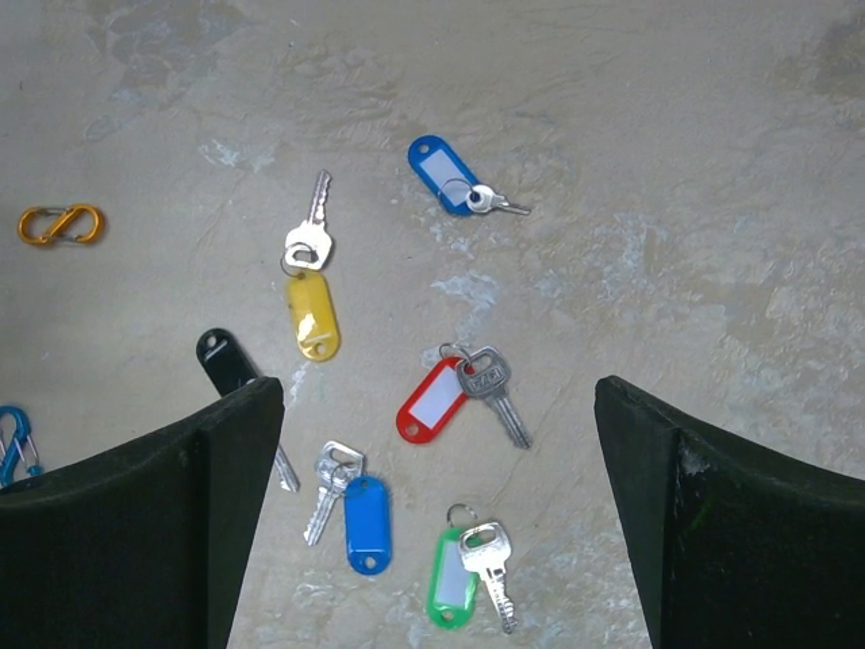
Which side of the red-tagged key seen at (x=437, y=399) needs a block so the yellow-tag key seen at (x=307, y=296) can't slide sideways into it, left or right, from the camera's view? left
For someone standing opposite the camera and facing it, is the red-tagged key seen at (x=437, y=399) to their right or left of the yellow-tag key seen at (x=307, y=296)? left
